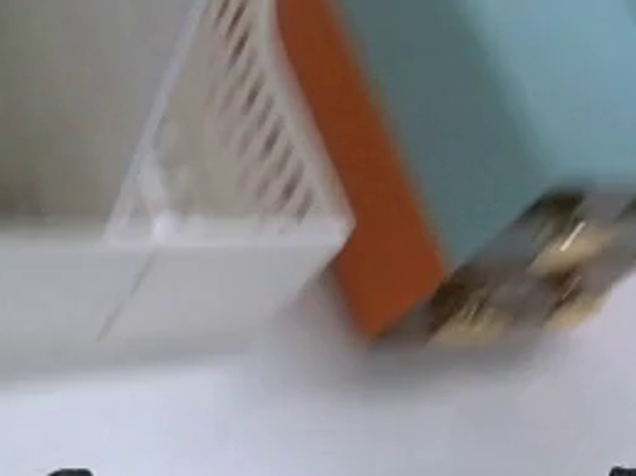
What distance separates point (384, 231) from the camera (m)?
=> approx. 0.460 metres
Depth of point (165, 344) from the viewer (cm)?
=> approx. 42.5 centimetres
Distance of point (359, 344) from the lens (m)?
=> approx. 0.482 metres
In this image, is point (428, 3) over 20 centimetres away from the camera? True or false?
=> true
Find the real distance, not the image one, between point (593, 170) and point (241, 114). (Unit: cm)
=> approx. 15.9 centimetres
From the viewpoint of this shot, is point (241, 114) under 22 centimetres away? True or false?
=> false
